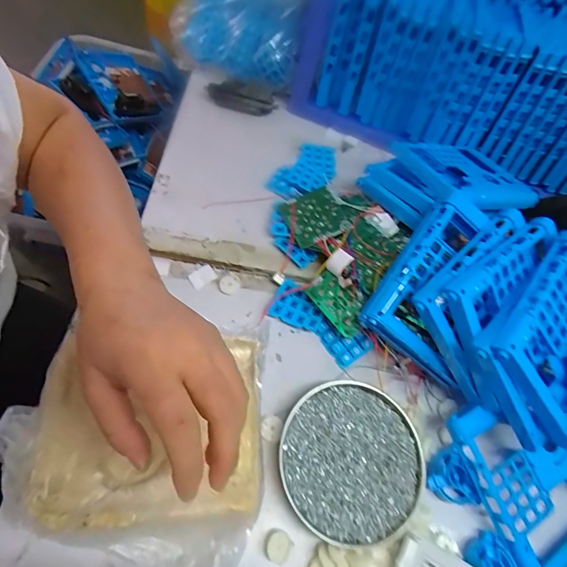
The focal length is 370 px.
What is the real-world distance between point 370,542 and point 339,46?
56.9 cm

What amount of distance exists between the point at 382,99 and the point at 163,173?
12.70 inches

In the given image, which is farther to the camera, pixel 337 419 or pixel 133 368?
pixel 337 419

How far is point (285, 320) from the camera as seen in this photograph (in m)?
0.418

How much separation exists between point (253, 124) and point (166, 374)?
1.529 ft

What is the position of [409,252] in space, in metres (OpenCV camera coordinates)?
(0.128, -0.031, 0.380)

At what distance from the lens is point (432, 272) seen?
378mm

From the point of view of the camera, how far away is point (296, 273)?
1.447ft

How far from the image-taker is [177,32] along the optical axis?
1.863 ft

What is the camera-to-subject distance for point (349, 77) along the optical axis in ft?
1.741

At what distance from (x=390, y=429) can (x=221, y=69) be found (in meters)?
0.537

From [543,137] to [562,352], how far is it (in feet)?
1.106

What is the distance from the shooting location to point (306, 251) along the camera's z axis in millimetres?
445

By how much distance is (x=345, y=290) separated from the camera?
408mm

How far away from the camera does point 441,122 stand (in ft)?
1.777

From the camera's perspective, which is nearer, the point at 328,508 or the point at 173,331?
the point at 173,331

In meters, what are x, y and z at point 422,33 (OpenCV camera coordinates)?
(0.171, -0.306, 0.459)

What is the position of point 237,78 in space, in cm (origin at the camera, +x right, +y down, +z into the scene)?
(-6.8, -30.5, 55.9)

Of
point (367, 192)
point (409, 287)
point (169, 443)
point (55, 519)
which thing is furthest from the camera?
point (367, 192)

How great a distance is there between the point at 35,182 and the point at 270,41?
38.6 cm

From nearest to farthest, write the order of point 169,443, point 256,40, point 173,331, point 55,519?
1. point 169,443
2. point 173,331
3. point 55,519
4. point 256,40

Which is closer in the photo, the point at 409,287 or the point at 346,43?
the point at 409,287

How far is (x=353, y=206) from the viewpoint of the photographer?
45.4cm
